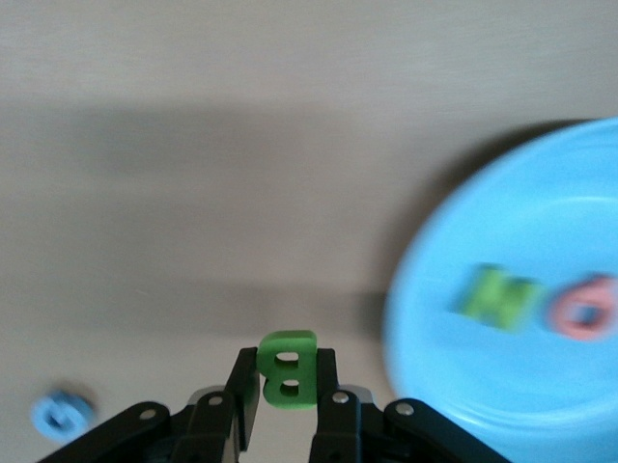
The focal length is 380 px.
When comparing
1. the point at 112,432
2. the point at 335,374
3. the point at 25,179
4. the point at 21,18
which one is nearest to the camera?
the point at 112,432

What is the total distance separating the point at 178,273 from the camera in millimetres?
201

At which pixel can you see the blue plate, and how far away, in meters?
(521, 222), 0.185 meters

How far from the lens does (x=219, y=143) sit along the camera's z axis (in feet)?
0.586

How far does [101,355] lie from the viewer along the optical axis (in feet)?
0.716

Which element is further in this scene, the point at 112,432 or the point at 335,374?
the point at 335,374

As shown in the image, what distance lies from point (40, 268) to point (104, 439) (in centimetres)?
14.3

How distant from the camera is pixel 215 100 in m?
0.173

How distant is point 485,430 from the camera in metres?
0.216

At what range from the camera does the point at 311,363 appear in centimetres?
14.3

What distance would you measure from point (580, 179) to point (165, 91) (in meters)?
0.200

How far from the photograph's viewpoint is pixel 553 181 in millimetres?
177

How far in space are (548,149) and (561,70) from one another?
3.9 centimetres

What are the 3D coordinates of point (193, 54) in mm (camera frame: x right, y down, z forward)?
(-53, -80, 167)

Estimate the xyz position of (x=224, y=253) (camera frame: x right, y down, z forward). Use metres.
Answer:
(-0.046, 0.011, 0.196)

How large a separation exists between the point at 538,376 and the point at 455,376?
0.049 meters

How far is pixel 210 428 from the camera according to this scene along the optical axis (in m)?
0.099

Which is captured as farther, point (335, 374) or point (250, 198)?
point (250, 198)
